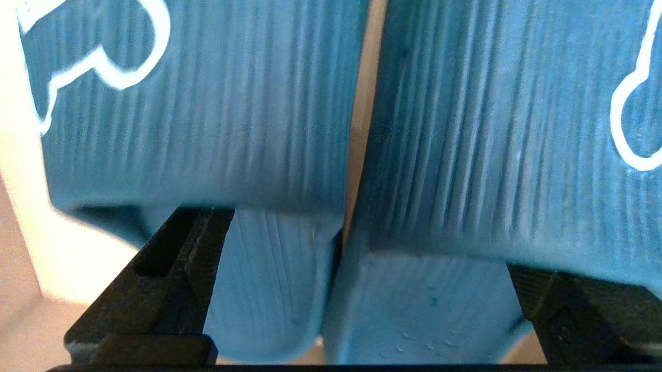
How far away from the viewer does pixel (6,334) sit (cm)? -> 21.0 cm
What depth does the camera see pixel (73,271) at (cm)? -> 20.0 cm
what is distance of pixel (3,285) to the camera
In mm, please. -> 197 mm
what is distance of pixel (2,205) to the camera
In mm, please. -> 169 mm
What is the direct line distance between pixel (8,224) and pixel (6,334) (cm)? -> 8.8 cm
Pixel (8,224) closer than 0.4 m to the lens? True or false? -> True
